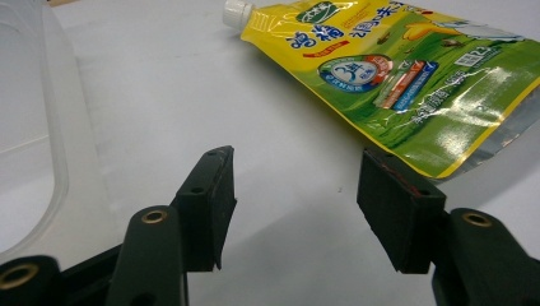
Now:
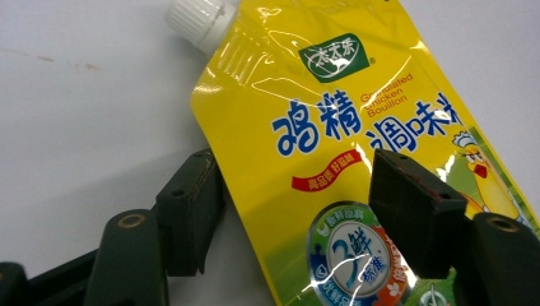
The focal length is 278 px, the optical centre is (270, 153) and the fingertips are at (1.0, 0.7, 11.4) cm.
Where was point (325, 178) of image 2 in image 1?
[324, 52]
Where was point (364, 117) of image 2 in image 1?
[345, 30]
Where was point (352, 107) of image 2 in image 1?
[335, 28]
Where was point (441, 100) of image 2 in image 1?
[391, 2]
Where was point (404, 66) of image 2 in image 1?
[364, 3]
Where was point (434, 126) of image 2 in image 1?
[390, 12]
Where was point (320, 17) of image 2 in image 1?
[302, 3]
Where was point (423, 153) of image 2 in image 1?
[384, 23]
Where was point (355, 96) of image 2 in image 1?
[337, 24]
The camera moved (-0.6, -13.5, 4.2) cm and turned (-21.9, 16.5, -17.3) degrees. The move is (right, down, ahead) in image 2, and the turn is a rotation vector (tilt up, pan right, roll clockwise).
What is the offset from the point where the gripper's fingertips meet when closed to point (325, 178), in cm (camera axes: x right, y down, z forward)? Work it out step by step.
In image 1: (324, 52)
Lens distortion: small
With the camera's turn undone = (324, 52) rotated by (21.9, -16.5, 17.3) degrees = (298, -73)
Parallax in y = -73 - 178 = -251 px
Pixels from centre = -73 - 153 = -226 px
Depth = (focal length * move down - pixels from centre * move ahead) / parallax = (278 * (-13.5) - (-226) * 4.2) / (-251) = (-3753 - (-949.2)) / (-251) = -2803.8 / (-251) = 11.2 cm
Right of the camera = (x - centre x) * depth / focal length = (325 - 270) * 11.2 / 278 = 2.2 cm
Down from the camera = (y - centre y) * depth / focal length = (178 - 153) * 11.2 / 278 = 1.0 cm
From the fingertips = (right, down, depth) - fingertips = (2.2, 1.0, 11.2) - (1.0, 0.7, 11.4) = (1.2, 0.3, -0.2) cm
If I closed now, would that point be between the fingertips? yes
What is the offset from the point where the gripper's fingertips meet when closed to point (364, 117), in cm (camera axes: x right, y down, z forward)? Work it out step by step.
In image 1: (345, 30)
Lens distortion: small
With the camera's turn undone = (345, 30) rotated by (21.9, -16.5, 17.3) degrees = (330, -91)
Parallax in y = -91 - 117 = -208 px
Pixels from centre = -91 - 153 = -244 px
Depth = (focal length * move down - pixels from centre * move ahead) / parallax = (278 * (-13.5) - (-244) * 4.2) / (-208) = (-3753 - (-1024.8)) / (-208) = -2728.2 / (-208) = 13.1 cm
Right of the camera = (x - centre x) * depth / focal length = (364 - 270) * 13.1 / 278 = 4.4 cm
Down from the camera = (y - centre y) * depth / focal length = (117 - 153) * 13.1 / 278 = -1.7 cm
From the fingertips = (right, down, depth) - fingertips = (4.4, -1.7, 13.1) - (1.0, 0.7, 11.4) = (3.4, -2.4, 1.7) cm
If I closed now, would that point be between the fingertips? no
